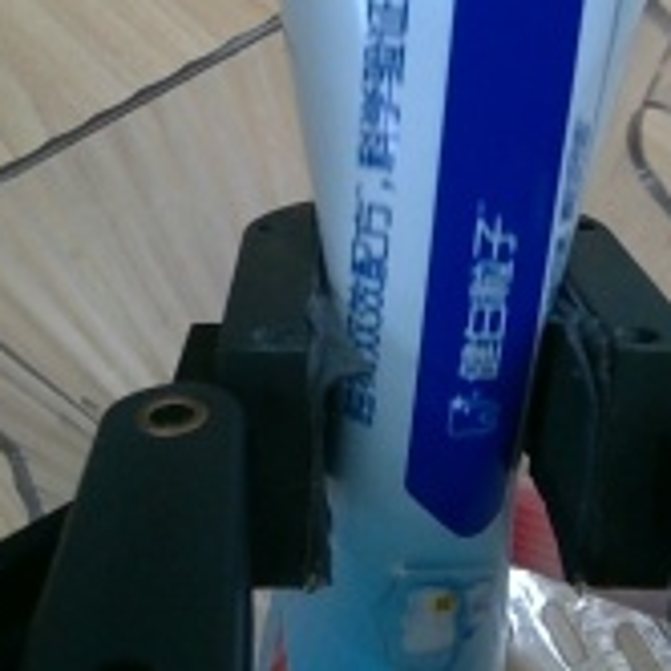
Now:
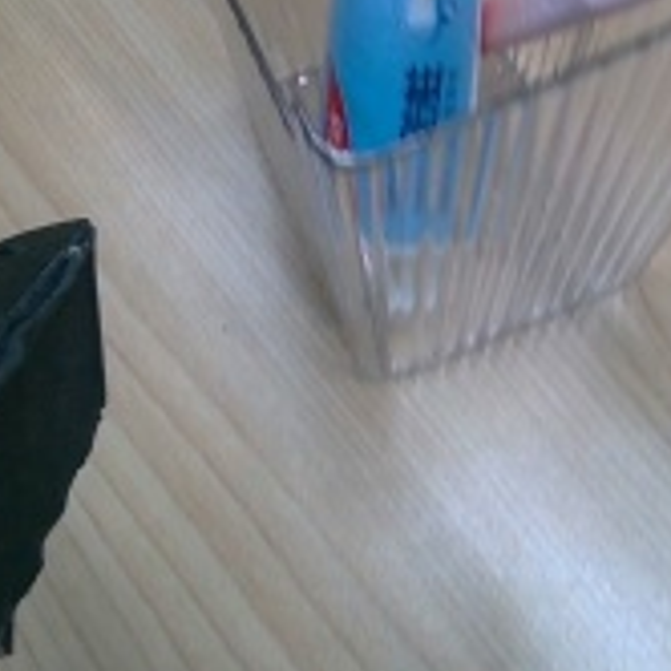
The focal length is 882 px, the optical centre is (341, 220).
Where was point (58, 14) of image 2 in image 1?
out of view
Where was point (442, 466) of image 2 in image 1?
out of view
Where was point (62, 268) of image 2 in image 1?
on the gripper
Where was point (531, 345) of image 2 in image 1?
out of view
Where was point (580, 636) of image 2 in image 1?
out of view
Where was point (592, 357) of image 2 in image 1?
out of view
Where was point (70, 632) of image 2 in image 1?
out of view
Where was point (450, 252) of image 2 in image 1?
out of view
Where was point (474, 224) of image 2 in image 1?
out of view
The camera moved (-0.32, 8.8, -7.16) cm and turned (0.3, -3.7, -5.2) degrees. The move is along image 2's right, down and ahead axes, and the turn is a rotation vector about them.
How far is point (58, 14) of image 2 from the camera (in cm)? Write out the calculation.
In image 1: out of view, so can't triangulate
Estimated depth: about 28.5 cm
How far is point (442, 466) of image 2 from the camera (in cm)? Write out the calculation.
In image 1: out of view, so can't triangulate
Estimated depth: about 20.6 cm
